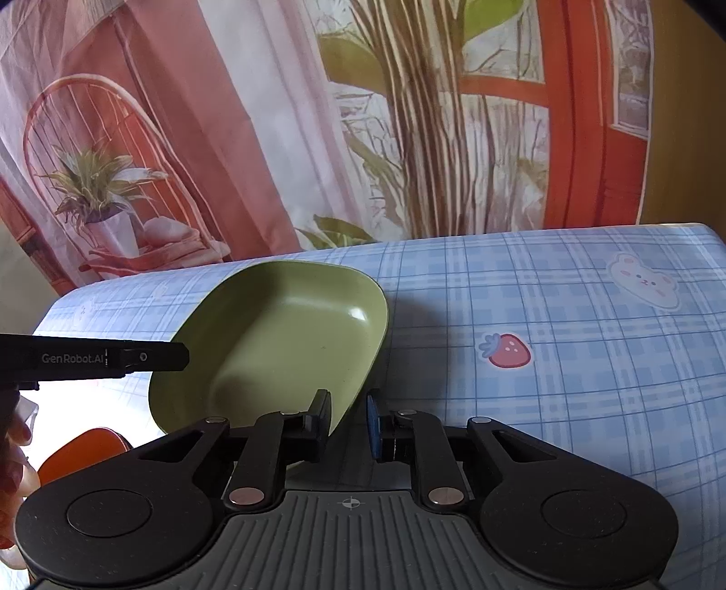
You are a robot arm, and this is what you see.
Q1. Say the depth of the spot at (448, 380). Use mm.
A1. approximately 187 mm

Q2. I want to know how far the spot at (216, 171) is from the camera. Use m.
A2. approximately 0.36 m

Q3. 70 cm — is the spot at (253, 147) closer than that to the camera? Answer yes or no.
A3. yes

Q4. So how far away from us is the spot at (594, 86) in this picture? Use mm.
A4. approximately 176 mm

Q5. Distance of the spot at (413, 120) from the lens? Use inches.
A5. approximately 11 in

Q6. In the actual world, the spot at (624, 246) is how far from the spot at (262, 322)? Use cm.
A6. approximately 30 cm

